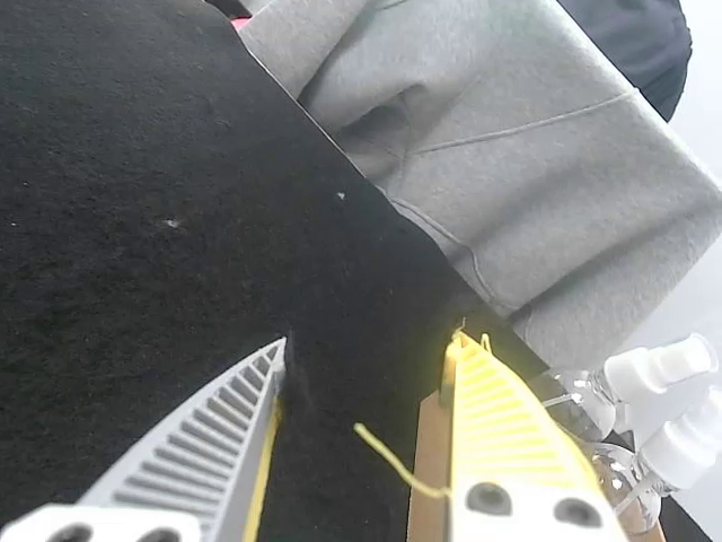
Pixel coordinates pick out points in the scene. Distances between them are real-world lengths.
The segment joining the spot at (587, 346) and the spot at (592, 105) has a length of 27 cm.
In this image, the depth of the spot at (592, 105) is roughly 50 cm.
The spot at (621, 325) lies at roughly 58 cm from the camera.
The camera depth at the spot at (298, 185) is 37 cm.
The estimated depth of the spot at (325, 491) from the camera is 24 cm.
